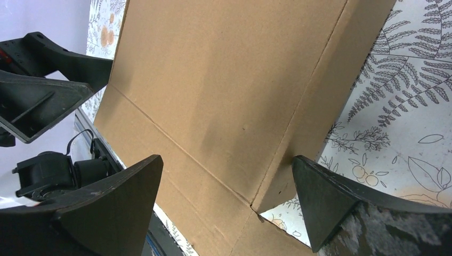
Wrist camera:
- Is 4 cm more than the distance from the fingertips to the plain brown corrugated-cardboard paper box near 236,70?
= no
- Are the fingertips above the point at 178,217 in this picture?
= yes
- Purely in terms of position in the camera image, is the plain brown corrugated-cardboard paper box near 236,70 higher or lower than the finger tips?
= higher
